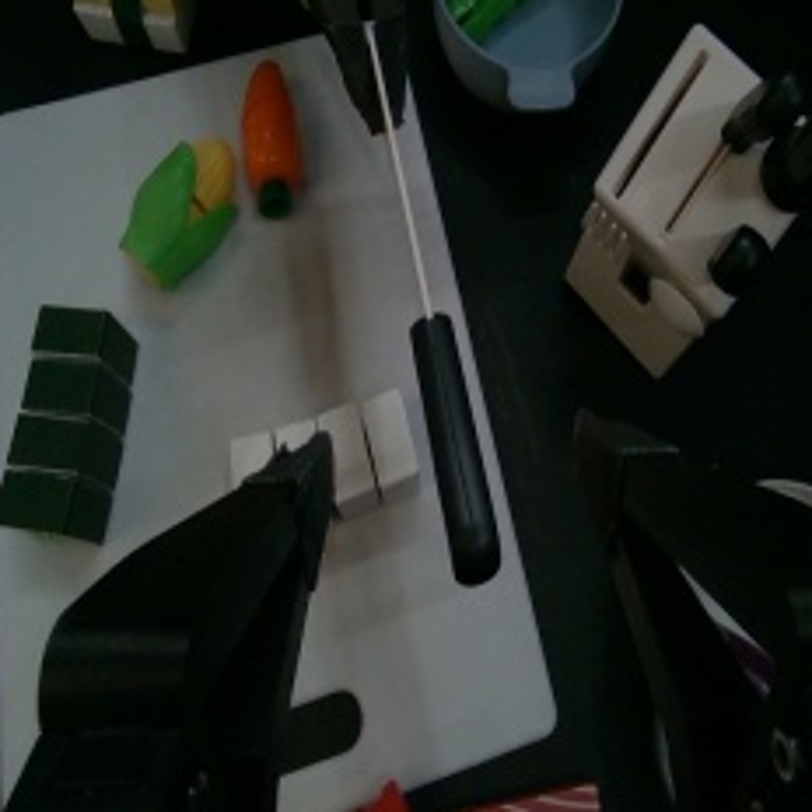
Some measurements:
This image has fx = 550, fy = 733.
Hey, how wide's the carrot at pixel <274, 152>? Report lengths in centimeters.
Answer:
It measures about 3.2 centimetres.
